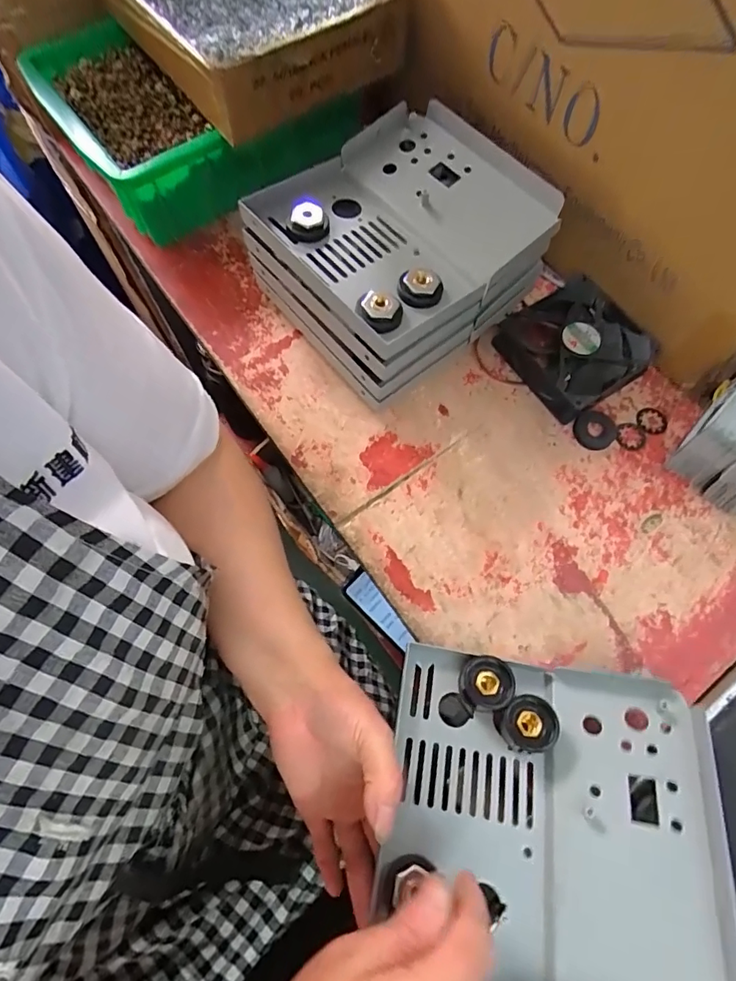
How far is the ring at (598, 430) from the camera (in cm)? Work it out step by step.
Edges: (572, 430), (618, 430)
Real size: about 3.5 cm
Apparent size = 618 - 572 = 46 px
Focal length: about 490 px
Distance = focal length * real size / apparent size = 490 * 3.5 / 46 = 37.3 cm
